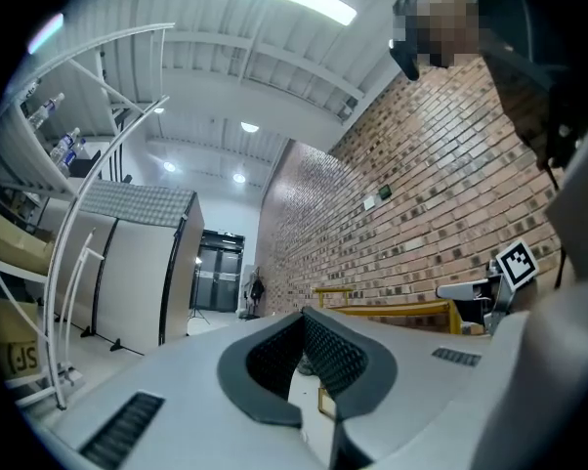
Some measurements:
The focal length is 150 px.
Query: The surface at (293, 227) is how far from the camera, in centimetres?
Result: About 249.9 cm
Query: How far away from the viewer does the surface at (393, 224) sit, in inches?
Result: About 33.3 in
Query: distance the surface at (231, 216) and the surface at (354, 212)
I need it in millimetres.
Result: About 5929 mm
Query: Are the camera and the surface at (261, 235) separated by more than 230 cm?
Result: Yes
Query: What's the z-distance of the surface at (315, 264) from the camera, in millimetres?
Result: About 1636 mm
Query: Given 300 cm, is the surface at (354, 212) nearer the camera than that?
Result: Yes
